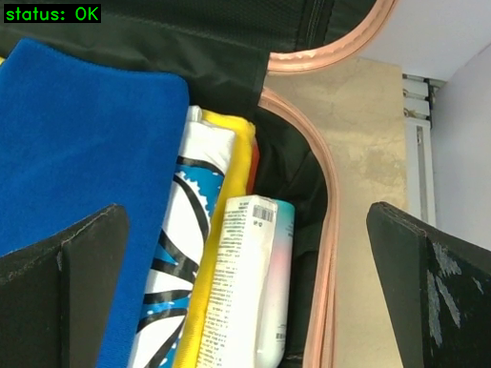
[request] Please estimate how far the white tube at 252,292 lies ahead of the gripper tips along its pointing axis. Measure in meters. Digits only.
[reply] 0.060
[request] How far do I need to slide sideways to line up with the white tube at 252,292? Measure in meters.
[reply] 0.002 right
